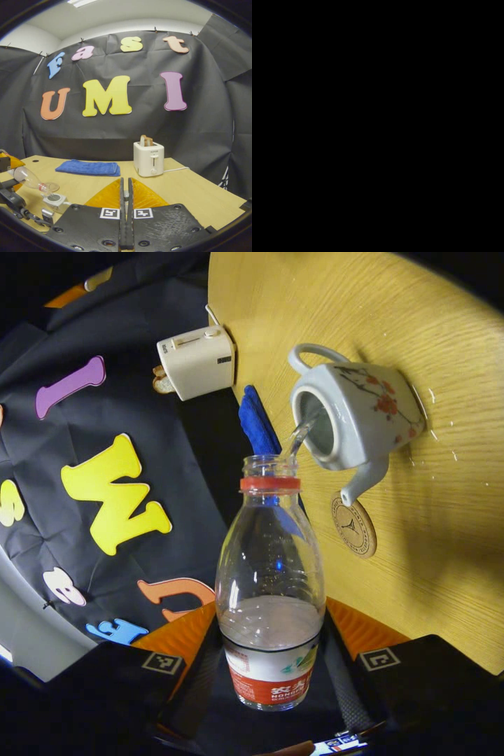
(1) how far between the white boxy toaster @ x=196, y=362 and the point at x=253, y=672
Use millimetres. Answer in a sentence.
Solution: That's roughly 502 millimetres.
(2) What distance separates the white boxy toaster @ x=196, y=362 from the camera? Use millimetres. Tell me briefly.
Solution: Roughly 342 millimetres from the viewpoint.
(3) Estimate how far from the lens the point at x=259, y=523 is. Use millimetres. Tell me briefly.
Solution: 101 millimetres or so.
